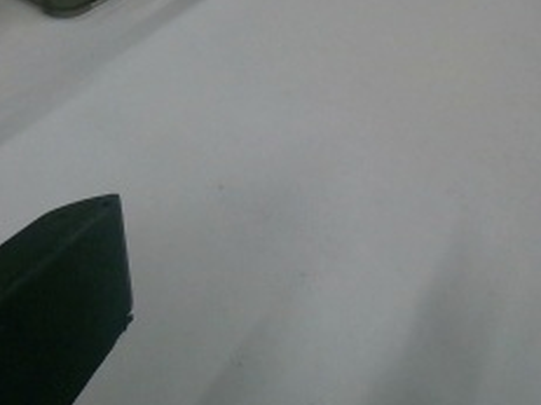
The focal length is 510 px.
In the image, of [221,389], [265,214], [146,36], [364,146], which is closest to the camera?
[221,389]

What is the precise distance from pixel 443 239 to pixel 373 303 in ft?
0.113

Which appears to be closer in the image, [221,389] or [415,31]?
[221,389]

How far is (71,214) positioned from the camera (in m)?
0.081

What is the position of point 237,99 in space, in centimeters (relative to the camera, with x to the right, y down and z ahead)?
(-1.2, -3.9, 19.2)

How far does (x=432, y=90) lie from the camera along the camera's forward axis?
0.204 meters

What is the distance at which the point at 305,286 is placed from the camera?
0.148 m

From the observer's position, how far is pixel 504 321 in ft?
0.474

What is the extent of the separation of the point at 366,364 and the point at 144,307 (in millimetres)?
61

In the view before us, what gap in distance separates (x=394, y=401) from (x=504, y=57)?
16.8cm

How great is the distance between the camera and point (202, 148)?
6.95 inches

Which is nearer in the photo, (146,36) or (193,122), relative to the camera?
(193,122)

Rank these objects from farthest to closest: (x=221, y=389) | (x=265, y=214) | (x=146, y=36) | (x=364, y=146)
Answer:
(x=146, y=36), (x=364, y=146), (x=265, y=214), (x=221, y=389)

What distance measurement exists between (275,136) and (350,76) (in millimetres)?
48

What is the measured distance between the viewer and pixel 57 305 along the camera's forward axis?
71mm

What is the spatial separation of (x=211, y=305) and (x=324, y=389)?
0.123 feet

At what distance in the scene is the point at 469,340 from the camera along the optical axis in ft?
0.462

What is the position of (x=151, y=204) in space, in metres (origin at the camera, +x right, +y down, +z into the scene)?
(-0.036, 0.001, 0.161)

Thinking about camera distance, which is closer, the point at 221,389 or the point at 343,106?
the point at 221,389

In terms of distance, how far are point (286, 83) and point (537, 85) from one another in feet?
0.369

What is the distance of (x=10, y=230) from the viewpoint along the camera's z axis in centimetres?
15.4

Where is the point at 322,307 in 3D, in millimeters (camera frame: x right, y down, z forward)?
(15, 30, 145)

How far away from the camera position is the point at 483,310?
0.480ft
